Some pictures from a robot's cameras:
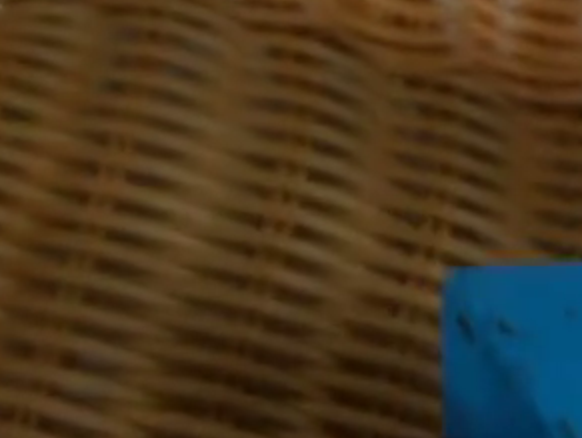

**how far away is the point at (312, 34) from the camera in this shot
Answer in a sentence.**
The camera is 22.1 centimetres from the point at (312, 34).

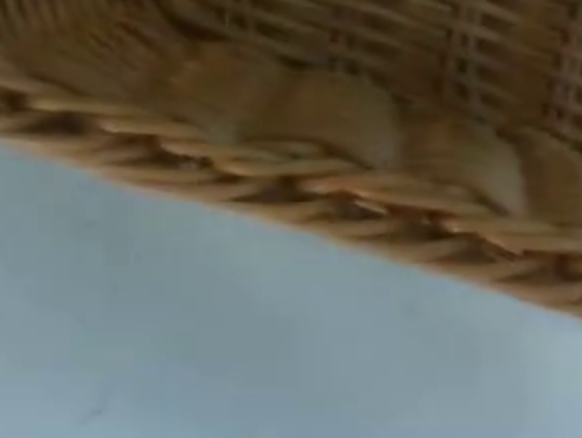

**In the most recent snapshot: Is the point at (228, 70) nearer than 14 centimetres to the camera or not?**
No

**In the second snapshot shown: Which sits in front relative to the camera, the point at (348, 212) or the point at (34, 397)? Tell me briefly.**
Looks like the point at (348, 212).

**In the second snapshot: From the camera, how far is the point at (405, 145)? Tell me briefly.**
24.7 centimetres or so.

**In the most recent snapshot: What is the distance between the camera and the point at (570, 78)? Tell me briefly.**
Somewhere near 27.4 centimetres.

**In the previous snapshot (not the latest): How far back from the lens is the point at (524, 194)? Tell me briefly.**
Estimated at 21.2 centimetres.

